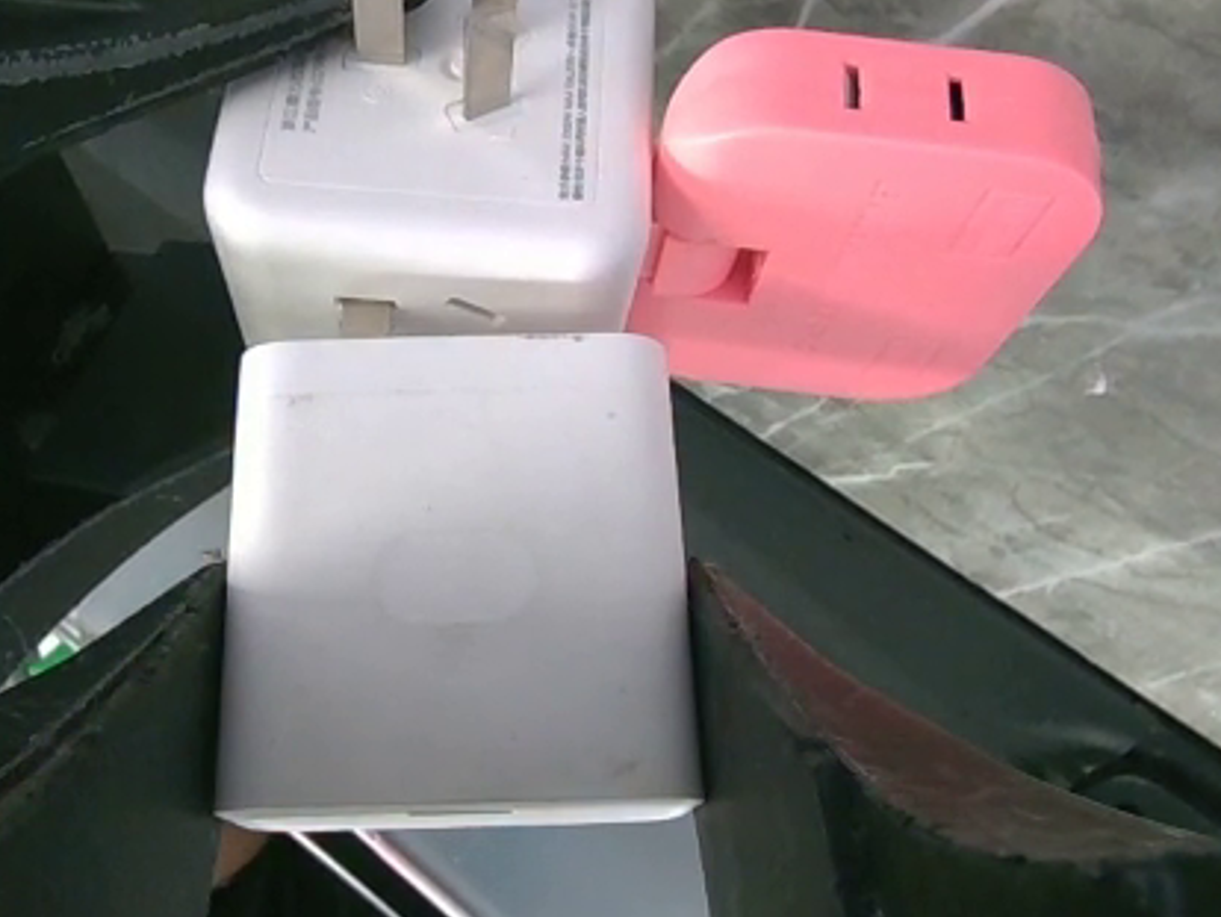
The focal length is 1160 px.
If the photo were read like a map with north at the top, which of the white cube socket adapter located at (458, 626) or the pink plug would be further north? The pink plug
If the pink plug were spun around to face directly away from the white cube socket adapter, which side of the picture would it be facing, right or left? Right
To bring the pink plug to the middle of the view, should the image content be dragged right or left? Left
